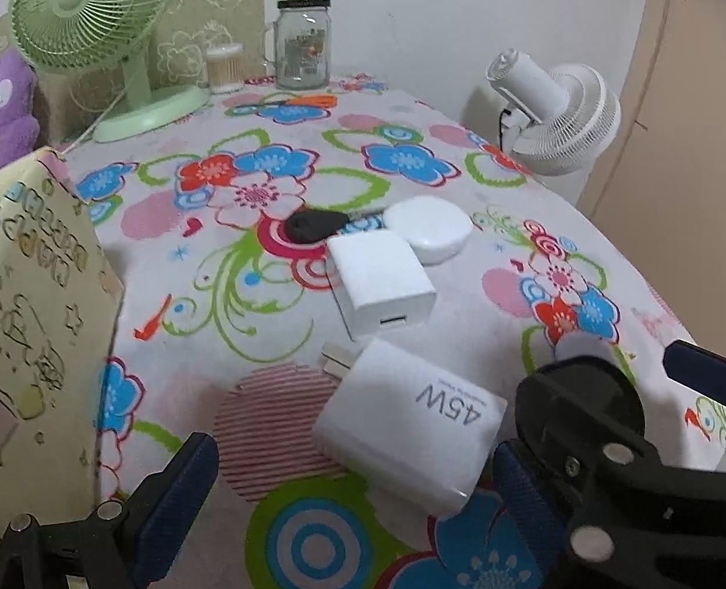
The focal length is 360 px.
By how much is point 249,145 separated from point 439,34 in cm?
54.2

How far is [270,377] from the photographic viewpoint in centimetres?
14.5

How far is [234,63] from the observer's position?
42.6 cm

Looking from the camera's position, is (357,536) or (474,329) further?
(474,329)

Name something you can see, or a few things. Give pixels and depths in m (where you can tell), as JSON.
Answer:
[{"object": "floral tablecloth", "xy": [232, 221], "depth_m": 0.218}, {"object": "white cube charger", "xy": [383, 285], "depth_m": 0.153}, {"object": "white fan", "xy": [559, 111], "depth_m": 0.564}, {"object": "yellow patterned box", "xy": [0, 338]}, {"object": "black key", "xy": [311, 224], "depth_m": 0.213}, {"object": "glass jar", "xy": [300, 47]}]

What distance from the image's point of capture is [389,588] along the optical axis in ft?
0.30

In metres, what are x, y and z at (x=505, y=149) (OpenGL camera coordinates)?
(0.292, 0.308, -0.660)

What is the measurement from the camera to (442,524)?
0.11 metres

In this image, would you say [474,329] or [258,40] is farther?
[258,40]

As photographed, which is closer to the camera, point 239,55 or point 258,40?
point 239,55

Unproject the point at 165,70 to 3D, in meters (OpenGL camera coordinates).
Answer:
(-0.312, 0.379, -0.433)

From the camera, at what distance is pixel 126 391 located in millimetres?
133

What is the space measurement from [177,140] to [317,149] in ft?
0.53

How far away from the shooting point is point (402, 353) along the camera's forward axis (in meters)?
0.13

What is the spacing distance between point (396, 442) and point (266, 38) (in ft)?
2.06

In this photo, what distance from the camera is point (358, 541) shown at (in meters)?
0.10

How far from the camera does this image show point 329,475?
11.8 centimetres

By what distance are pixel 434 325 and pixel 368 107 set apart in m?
0.33
